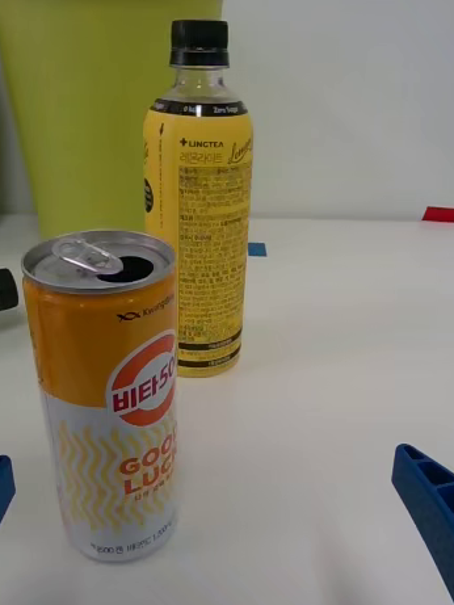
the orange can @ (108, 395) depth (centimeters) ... 17.2
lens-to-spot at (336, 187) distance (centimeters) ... 62.9
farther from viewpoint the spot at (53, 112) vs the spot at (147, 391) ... spot at (53, 112)
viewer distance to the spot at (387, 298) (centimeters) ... 45.9
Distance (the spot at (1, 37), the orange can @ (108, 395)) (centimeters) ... 35.5
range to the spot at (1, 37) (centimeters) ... 39.6
